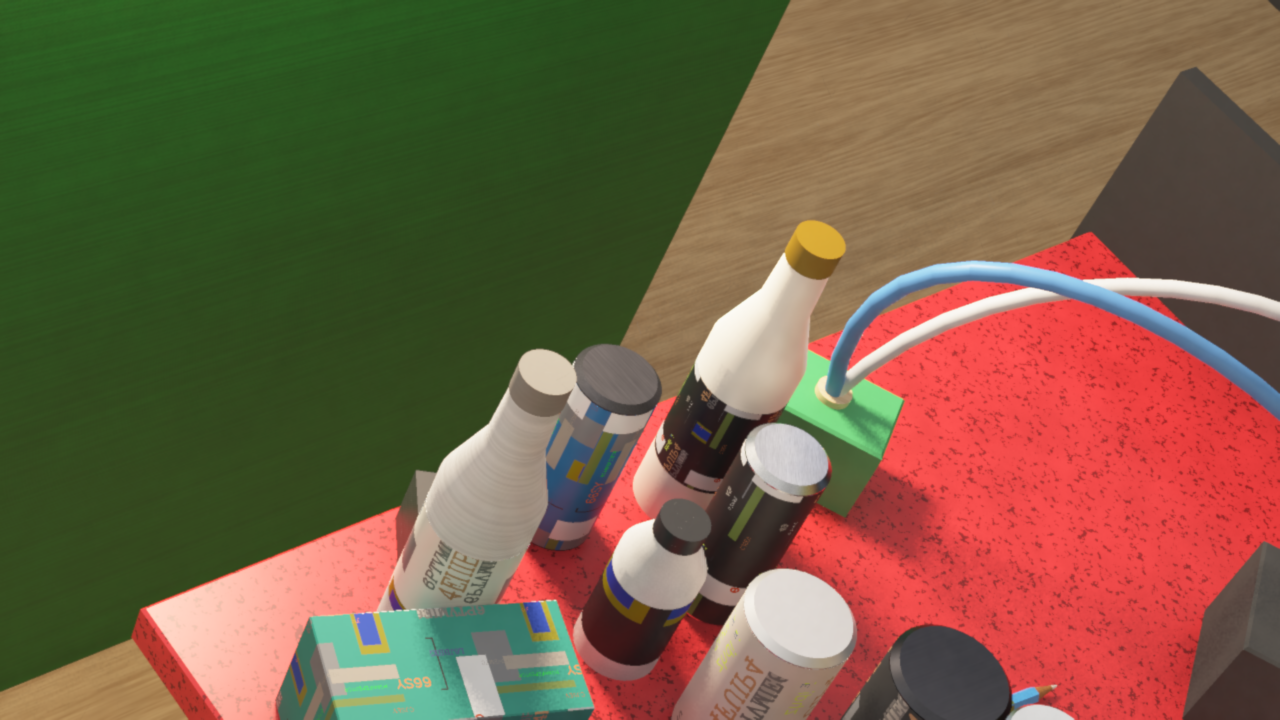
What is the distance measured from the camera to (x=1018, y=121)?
3133 mm

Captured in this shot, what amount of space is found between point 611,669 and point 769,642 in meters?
0.133

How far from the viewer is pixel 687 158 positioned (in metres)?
2.086

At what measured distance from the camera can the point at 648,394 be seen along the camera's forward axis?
1.310m

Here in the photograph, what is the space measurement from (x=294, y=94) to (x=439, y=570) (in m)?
0.524

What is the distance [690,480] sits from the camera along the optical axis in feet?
4.598

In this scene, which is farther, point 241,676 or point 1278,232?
point 1278,232

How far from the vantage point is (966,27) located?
3.246 m

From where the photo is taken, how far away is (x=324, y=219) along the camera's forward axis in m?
1.778

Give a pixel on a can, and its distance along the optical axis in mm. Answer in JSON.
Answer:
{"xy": [594, 440], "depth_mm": 1315}

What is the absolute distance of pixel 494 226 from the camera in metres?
1.954

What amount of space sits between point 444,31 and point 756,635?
631mm

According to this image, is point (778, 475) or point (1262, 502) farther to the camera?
point (1262, 502)

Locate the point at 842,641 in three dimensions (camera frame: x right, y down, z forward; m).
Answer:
(0.109, 0.151, 1.251)

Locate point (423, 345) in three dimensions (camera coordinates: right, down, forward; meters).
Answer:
(-0.189, -0.013, 2.030)

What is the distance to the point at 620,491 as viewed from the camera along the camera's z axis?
144.1 cm

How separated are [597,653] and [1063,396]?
0.478 metres

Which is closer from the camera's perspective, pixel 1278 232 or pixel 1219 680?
pixel 1219 680
